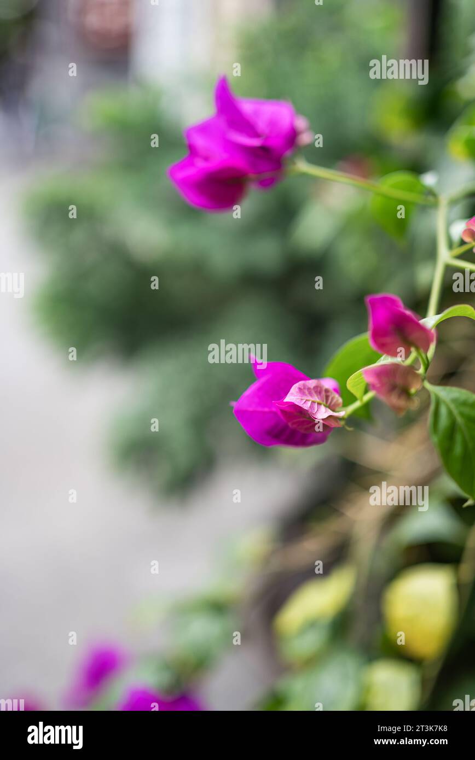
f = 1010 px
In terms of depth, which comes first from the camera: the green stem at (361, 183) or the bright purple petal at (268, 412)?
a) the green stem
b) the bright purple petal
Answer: b) the bright purple petal
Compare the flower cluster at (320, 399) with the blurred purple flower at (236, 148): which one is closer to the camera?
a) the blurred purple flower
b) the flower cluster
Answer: b) the flower cluster
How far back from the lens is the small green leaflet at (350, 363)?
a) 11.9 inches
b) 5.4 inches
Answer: a) 11.9 inches
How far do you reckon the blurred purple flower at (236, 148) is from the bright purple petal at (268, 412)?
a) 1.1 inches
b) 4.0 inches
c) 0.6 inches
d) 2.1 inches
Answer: b) 4.0 inches
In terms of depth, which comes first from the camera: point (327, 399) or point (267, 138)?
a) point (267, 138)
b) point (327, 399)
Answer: b) point (327, 399)
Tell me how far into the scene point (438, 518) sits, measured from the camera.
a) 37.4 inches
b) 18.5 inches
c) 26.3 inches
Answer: b) 18.5 inches
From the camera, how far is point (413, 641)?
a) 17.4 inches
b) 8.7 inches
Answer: a) 17.4 inches
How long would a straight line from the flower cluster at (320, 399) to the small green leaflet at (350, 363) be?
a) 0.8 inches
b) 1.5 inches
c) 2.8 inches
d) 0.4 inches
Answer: b) 1.5 inches
